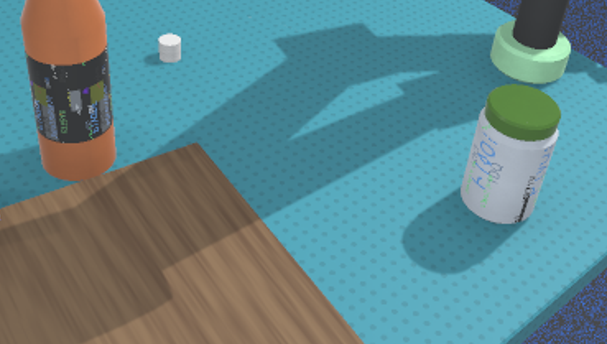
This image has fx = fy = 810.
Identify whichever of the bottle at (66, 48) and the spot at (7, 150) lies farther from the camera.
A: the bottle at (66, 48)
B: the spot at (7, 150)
B
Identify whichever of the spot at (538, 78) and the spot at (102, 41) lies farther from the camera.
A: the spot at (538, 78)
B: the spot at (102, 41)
A
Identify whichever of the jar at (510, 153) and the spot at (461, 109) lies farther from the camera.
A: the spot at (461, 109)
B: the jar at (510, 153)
A
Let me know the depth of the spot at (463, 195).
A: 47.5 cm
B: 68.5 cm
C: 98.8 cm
B
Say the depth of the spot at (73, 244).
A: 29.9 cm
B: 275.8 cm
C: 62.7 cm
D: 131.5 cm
C
